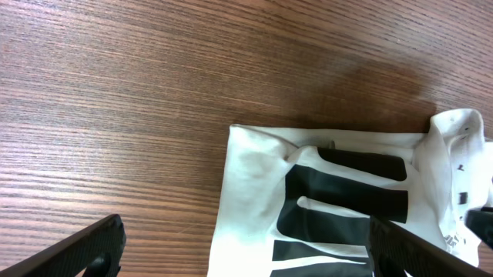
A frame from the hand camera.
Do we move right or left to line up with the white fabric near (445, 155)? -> right
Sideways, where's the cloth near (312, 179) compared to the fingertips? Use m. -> 0.044 metres to the right
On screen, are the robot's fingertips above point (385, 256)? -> yes
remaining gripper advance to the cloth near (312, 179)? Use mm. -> about 67 millimetres
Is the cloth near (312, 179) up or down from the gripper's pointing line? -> down
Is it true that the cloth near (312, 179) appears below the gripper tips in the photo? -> no
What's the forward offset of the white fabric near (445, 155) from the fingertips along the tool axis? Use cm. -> about 8.9 centimetres
